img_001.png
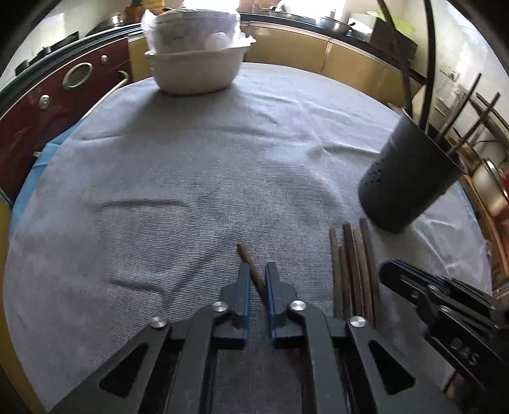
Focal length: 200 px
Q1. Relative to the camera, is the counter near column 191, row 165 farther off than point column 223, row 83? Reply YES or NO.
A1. NO

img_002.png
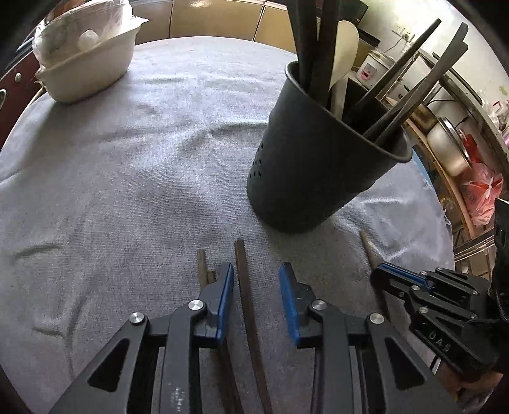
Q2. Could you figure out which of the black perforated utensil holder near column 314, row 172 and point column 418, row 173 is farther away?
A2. Point column 418, row 173

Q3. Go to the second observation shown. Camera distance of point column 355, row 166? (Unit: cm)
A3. About 7.4 cm

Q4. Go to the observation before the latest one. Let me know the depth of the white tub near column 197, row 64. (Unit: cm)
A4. About 20.0 cm

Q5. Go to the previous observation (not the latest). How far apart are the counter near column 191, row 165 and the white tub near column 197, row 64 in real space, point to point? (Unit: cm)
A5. About 16.8 cm

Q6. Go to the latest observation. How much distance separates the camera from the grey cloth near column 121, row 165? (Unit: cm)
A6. About 13.7 cm

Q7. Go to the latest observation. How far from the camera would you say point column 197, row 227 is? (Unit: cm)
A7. About 13.5 cm

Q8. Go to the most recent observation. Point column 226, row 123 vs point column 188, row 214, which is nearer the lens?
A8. Point column 188, row 214

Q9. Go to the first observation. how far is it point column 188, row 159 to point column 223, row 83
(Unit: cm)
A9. About 18.5 cm

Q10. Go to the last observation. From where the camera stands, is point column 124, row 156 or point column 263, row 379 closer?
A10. Point column 263, row 379

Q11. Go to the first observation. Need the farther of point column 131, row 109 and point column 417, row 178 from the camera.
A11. Point column 131, row 109

